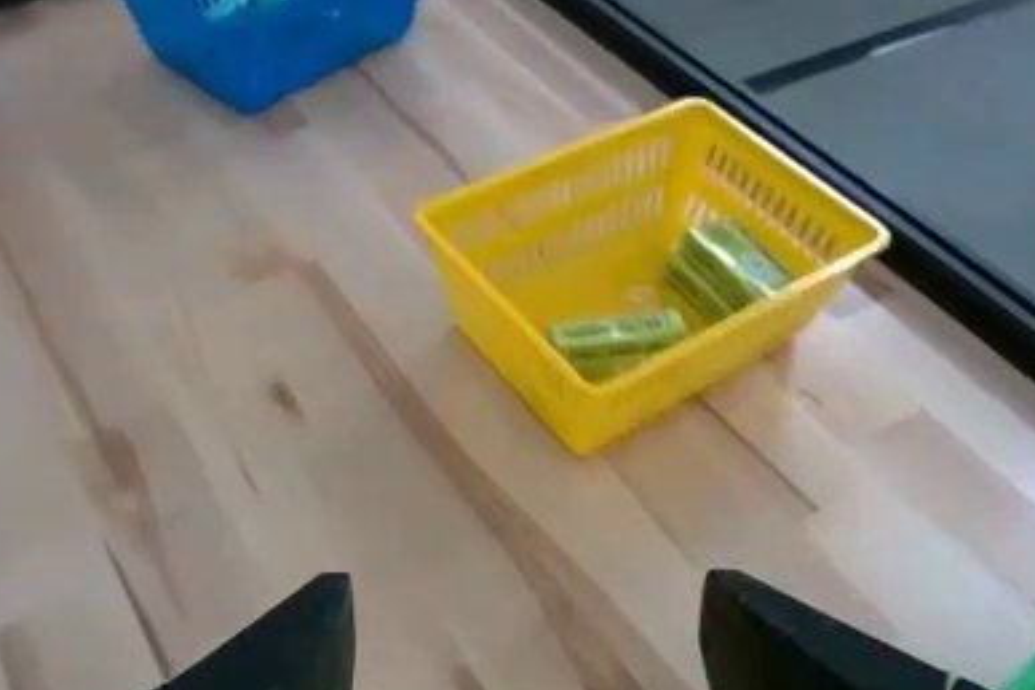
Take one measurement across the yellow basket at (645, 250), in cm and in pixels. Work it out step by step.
Actual size: about 15.4 cm
Opposite edges: (476, 347), (797, 166)
Size in pixels = sqrt((797 - 476)^2 + (347 - 166)^2) = 369 px
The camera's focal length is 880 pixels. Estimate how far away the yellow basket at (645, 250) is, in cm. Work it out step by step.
Distance = focal length * actual size / size in pixels = 880 * 15.4 / 369 = 36.7 cm
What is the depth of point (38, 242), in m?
0.400
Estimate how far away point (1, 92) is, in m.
0.469
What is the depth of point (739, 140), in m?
0.373
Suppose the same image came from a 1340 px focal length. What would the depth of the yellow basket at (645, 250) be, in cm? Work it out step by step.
Distance = focal length * actual size / size in pixels = 1340 * 15.4 / 369 = 55.9 cm
